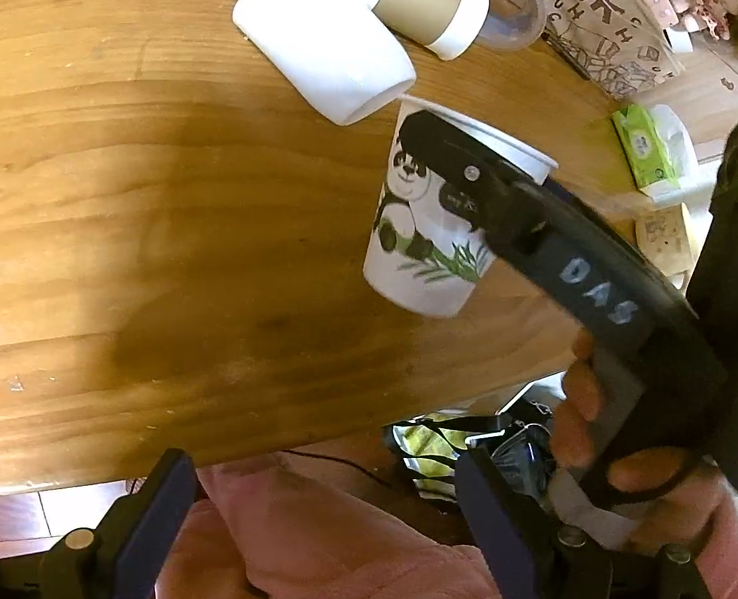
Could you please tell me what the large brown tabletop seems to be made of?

It seems to be made of wood.

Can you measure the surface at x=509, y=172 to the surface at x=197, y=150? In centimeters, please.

Approx. 14.0 centimetres.

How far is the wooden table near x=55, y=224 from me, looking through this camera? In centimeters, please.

Approx. 13.2 centimetres.

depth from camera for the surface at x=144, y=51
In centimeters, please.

Approx. 16.4 centimetres.

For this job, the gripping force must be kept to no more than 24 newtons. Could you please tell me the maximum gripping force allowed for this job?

24 newtons

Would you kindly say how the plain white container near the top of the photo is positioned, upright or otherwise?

Lying on its side

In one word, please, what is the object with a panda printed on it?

Cup

